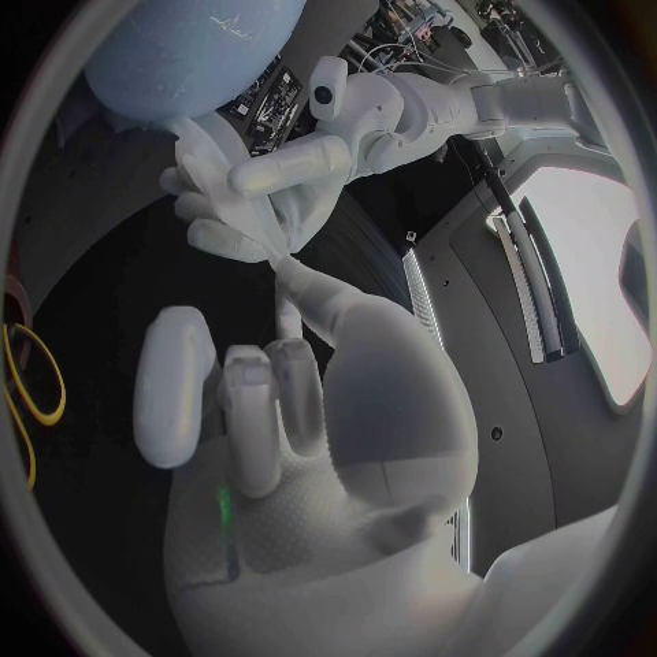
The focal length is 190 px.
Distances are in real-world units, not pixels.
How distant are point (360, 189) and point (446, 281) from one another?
1.67m

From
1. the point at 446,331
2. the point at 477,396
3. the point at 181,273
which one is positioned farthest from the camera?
the point at 446,331

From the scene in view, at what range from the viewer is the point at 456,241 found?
188.5 centimetres

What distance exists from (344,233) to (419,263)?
1.54 m

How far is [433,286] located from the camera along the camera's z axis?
6.535 feet

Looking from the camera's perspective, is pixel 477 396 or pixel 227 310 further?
pixel 477 396

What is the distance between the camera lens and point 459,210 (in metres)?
2.03

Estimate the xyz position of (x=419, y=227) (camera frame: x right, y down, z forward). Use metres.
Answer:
(1.541, -1.296, 2.562)

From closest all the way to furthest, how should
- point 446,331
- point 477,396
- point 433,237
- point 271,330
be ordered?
point 271,330 < point 477,396 < point 446,331 < point 433,237

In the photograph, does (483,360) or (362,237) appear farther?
(362,237)

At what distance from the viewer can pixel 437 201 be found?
7.380 feet

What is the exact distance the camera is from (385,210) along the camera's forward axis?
8.438 ft

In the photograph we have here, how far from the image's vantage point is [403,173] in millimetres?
2193

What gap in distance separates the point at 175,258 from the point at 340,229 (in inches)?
51.04

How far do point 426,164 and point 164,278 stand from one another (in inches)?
121.67

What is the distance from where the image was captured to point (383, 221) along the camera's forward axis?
266.7 centimetres

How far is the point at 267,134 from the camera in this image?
435mm

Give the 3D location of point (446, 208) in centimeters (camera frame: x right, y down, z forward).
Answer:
(190.1, -148.1, 224.3)

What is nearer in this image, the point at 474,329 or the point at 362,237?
the point at 474,329

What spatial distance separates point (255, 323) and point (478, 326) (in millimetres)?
1691

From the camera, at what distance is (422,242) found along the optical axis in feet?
8.49

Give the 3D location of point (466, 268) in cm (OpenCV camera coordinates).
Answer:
(153.9, -51.6, 160.5)

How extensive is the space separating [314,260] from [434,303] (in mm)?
1570
